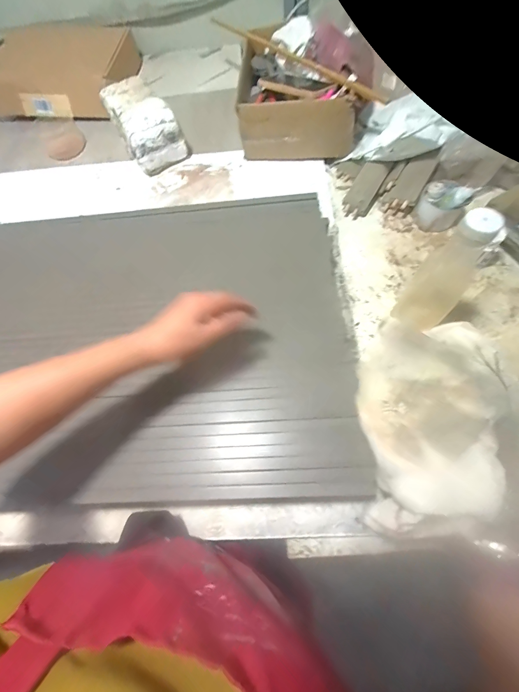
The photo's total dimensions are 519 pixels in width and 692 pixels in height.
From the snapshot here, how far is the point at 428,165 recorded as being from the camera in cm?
62.0

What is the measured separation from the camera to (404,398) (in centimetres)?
32.5

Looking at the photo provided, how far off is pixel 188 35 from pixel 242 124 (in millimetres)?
641

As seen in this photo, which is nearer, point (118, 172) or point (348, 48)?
point (348, 48)

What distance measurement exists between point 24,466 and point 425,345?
53.6 centimetres

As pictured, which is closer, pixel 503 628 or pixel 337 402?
pixel 503 628

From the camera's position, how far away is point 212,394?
424 millimetres

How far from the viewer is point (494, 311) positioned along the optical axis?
1.773 feet

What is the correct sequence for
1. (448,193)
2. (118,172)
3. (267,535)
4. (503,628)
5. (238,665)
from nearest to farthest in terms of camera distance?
(238,665) → (503,628) → (267,535) → (448,193) → (118,172)

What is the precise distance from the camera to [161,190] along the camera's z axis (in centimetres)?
72.4

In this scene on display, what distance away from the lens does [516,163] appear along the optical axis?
588 millimetres

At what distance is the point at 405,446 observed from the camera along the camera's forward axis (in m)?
0.304

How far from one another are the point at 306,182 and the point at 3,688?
2.660 ft

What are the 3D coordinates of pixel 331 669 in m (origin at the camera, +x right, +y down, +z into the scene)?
(0.050, 0.224, 0.207)

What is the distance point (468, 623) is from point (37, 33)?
5.214 ft

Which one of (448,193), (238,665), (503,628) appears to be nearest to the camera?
(238,665)

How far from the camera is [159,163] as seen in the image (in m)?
0.728

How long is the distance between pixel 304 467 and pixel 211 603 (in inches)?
7.46

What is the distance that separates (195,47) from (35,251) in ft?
3.097

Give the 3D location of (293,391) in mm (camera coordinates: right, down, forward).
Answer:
(48, 65, 421)

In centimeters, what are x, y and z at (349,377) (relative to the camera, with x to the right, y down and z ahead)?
(12.5, 4.4, 41.6)

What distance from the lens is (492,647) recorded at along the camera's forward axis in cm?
25.4

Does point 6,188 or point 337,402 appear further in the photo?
point 6,188
